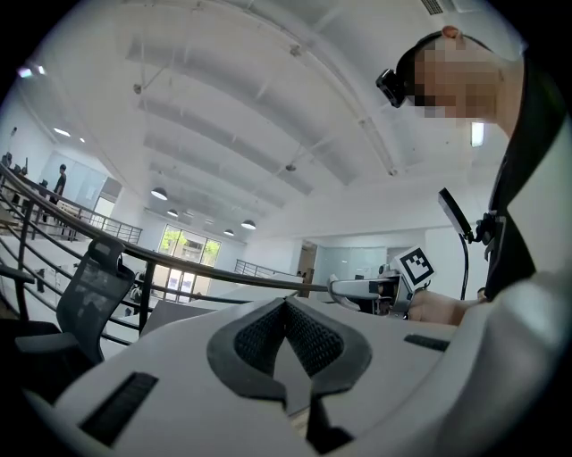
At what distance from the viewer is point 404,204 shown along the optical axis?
2259mm

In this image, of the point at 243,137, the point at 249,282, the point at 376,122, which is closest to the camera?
the point at 249,282

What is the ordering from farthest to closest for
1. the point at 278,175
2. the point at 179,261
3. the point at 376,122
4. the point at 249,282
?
1. the point at 278,175
2. the point at 376,122
3. the point at 249,282
4. the point at 179,261

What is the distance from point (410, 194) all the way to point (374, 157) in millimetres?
1101

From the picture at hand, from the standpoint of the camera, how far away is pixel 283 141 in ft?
9.445

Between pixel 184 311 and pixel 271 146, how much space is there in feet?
11.819

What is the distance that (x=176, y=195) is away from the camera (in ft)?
18.691

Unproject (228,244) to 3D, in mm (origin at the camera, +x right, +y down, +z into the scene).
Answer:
(-3270, 835, 7161)

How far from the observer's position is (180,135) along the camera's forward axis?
2.783 m

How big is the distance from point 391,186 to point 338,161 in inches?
54.87

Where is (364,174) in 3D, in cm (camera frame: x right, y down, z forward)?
(199.3, -141.8, 307.4)

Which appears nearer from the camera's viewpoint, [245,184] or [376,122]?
[376,122]

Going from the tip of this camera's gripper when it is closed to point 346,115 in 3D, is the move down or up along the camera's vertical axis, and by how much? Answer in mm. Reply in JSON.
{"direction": "up", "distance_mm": 2038}

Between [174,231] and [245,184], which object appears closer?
[245,184]

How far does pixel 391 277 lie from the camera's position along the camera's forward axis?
19.9 cm

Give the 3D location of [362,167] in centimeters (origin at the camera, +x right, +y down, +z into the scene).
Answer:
(183.8, -151.4, 287.6)

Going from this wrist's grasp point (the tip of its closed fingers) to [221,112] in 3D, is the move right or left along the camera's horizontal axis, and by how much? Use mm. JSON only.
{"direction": "left", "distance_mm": 1447}

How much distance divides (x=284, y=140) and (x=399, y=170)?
8.745ft

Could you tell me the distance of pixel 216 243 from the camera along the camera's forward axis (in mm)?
7104

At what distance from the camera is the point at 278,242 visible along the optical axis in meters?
5.648

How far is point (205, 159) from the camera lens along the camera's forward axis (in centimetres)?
378.8

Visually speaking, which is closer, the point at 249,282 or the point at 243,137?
the point at 249,282

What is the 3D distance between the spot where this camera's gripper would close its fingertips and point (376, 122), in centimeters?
271.8

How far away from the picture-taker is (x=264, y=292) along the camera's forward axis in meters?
2.747

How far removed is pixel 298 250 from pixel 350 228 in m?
2.393

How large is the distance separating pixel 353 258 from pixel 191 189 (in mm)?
7429

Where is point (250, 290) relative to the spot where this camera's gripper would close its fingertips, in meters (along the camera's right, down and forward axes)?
(-0.781, 1.259, 2.573)
